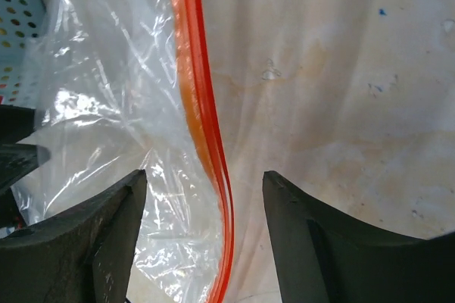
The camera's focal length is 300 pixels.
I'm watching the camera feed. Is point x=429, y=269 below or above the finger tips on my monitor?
In the photo, point x=429, y=269 is below the finger tips.

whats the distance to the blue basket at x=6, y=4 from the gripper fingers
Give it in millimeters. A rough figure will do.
298 millimeters from the fingertips.

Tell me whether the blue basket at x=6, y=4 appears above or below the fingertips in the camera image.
In the camera image, the blue basket at x=6, y=4 is above the fingertips.

